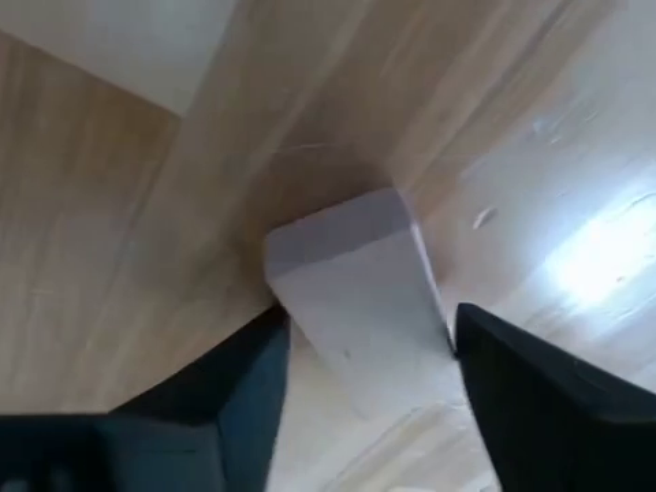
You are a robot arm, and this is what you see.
true distance the spot at pixel 272,313 to the spot at pixel 364,216 = 3 cm
true distance the spot at pixel 551,257 to the spot at pixel 653,48 = 5 cm
true distance the spot at pixel 41,391 to the spot at pixel 375,466 = 12 cm
lens-to-spot at pixel 570,119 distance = 9 cm
